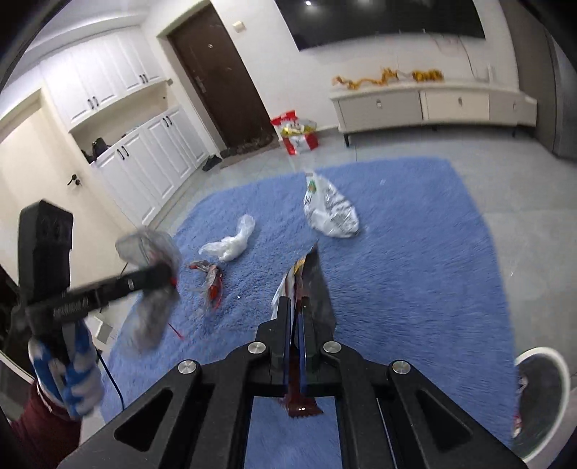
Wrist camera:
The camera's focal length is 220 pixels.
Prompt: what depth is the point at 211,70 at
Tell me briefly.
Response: Depth: 6.2 feet.

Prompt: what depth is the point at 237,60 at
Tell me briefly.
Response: Depth: 5.8 feet.

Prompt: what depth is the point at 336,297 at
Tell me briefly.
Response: Depth: 0.8 feet.

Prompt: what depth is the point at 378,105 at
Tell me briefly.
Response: Depth: 4.0 feet.

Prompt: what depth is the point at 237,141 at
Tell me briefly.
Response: Depth: 8.6 feet.

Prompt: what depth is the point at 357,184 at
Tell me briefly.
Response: Depth: 1.2 feet.

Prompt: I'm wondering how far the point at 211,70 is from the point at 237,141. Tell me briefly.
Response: I'd say 3.4 feet.

